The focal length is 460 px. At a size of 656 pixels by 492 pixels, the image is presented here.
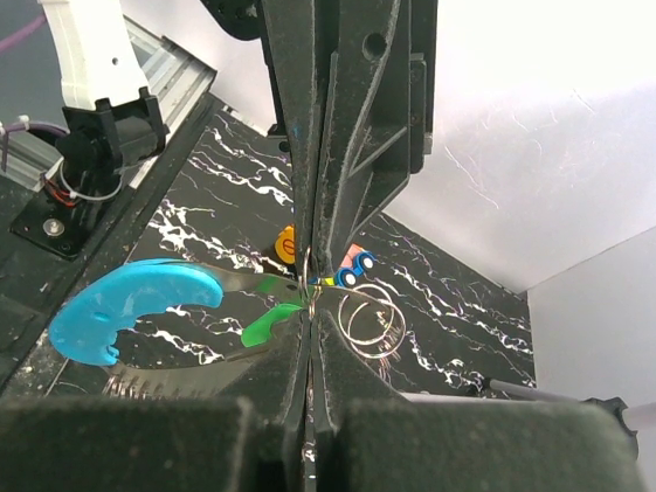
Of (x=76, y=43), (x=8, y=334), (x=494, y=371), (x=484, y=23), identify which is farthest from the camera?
(x=494, y=371)

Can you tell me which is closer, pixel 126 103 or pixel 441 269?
pixel 126 103

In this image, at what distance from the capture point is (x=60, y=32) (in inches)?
15.29

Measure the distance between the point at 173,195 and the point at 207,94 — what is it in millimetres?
229

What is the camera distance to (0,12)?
1.916 ft

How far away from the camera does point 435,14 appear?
18.4 centimetres

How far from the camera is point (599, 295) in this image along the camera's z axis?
2.692ft

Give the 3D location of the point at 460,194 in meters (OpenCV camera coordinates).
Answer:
(0.234, -0.091, 0.823)

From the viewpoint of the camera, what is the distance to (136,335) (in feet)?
1.57

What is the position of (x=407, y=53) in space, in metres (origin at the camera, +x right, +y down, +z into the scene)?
(0.030, -0.073, 0.177)

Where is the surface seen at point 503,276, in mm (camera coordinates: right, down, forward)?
(356, 62, 937)

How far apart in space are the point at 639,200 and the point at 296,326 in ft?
2.71

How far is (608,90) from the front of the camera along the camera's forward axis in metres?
0.64

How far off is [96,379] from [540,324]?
785 millimetres

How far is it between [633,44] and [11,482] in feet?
2.46

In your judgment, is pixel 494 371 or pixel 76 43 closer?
pixel 76 43

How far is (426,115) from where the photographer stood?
20.2 centimetres

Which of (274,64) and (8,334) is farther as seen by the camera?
(8,334)

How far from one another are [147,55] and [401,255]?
50.9cm

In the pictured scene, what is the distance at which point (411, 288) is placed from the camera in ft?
2.49

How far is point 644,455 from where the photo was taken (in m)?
0.63

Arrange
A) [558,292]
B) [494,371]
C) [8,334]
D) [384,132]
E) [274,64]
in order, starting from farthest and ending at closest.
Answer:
[558,292] > [494,371] > [8,334] > [384,132] > [274,64]

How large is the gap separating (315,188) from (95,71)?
1.109 feet
